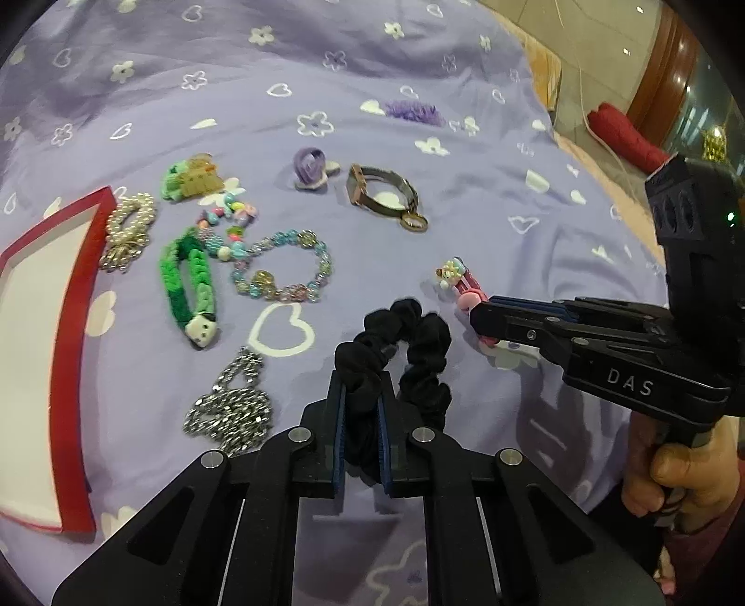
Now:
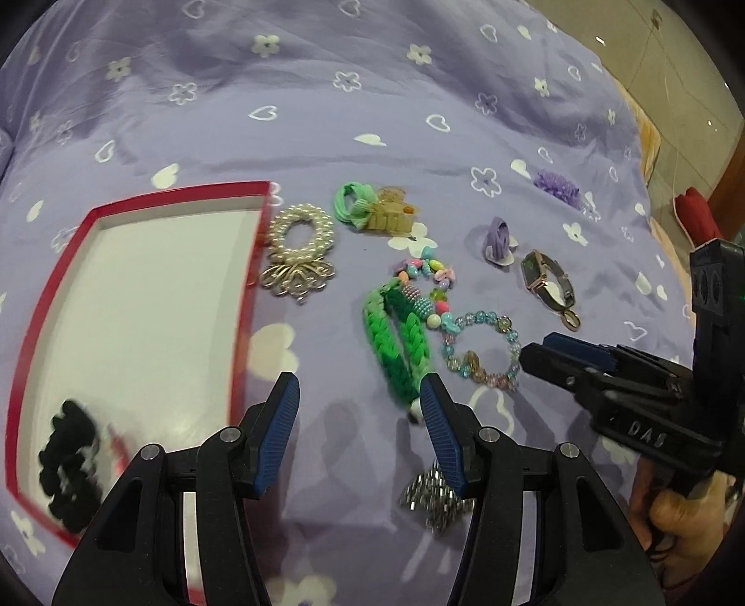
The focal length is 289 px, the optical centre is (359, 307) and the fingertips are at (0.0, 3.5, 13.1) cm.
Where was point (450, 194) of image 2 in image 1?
[271, 144]
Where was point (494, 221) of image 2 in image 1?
[301, 151]
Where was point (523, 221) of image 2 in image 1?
[355, 147]
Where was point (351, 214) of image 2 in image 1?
[168, 190]
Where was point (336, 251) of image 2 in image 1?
[156, 223]
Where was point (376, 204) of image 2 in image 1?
[183, 174]
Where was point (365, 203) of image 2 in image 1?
[175, 176]
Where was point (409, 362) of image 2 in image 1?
[190, 292]
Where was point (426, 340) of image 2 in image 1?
[210, 271]
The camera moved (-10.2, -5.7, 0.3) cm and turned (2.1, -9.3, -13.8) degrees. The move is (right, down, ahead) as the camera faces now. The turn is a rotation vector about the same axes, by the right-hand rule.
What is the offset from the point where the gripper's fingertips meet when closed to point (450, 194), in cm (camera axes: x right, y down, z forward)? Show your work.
In image 1: (271, 144)
Lens distortion: too large to triangulate
Depth by eye: about 27.0 cm
Right of the camera: about 9.4 cm
Down from the camera: about -11.6 cm
From the fingertips = (right, down, depth) - fingertips = (9.4, -11.6, 27.0) - (0.0, 3.5, 13.1) = (9.4, -15.1, 13.9) cm
Between the fingers? no
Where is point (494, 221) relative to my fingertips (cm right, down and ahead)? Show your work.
In image 1: (301, 151)
Lens distortion: too large to triangulate
Depth by eye: about 23.5 cm
Right of the camera: about 12.3 cm
Down from the camera: about -7.8 cm
From the fingertips = (right, down, depth) - fingertips = (12.3, -7.8, 23.5) - (0.0, 3.5, 13.1) = (12.3, -11.3, 10.4) cm
Between the fingers? no
